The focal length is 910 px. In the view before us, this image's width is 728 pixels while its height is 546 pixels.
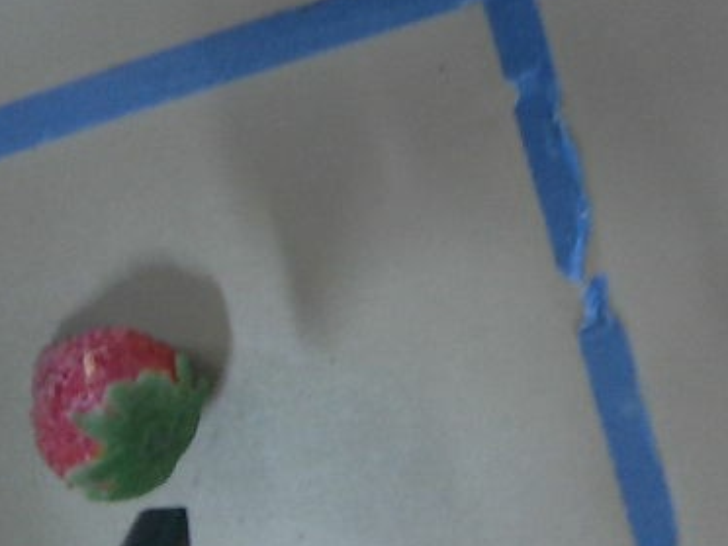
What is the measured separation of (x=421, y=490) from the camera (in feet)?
0.64

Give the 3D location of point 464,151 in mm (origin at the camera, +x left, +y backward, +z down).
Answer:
(-20, -177, -24)

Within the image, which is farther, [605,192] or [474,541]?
[474,541]

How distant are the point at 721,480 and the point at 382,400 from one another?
7.1cm

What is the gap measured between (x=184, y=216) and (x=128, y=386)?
3.7 centimetres

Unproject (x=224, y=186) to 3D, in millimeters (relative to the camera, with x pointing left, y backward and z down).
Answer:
(28, -184, -17)

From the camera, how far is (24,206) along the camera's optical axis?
18.9 cm

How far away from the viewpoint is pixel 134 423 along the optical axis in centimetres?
17.1

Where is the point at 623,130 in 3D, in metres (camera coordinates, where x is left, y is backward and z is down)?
(-0.050, -0.173, -0.028)

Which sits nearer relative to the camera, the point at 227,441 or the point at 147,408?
the point at 147,408

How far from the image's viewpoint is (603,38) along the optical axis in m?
0.17

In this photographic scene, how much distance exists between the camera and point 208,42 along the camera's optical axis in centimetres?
17.6

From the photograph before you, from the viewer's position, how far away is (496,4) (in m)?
0.17

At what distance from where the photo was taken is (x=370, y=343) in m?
0.19

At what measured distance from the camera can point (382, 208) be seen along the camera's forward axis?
18.1 centimetres

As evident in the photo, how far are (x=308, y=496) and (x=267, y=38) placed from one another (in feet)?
0.32

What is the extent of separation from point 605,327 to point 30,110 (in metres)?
0.12

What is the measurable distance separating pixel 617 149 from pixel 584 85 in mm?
14

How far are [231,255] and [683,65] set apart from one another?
3.81 inches

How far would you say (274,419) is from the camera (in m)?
0.20
